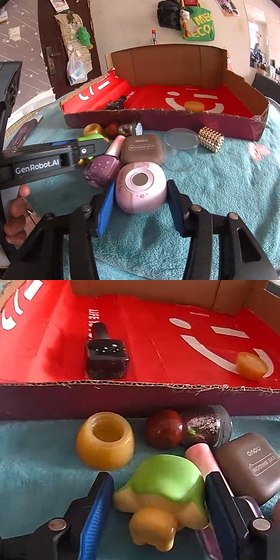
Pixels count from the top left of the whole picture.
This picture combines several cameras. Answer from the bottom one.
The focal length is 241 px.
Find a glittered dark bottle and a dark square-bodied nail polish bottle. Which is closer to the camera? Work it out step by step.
Glittered dark bottle: pixel (207, 425), depth ≈ 15.5 cm
Dark square-bodied nail polish bottle: pixel (106, 357), depth ≈ 17.8 cm
Comparison: 15.5 < 17.8
Closer: glittered dark bottle
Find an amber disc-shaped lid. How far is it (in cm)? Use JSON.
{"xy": [252, 364], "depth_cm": 23.8}
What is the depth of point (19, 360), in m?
0.155
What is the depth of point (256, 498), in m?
0.129
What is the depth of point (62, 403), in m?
0.137
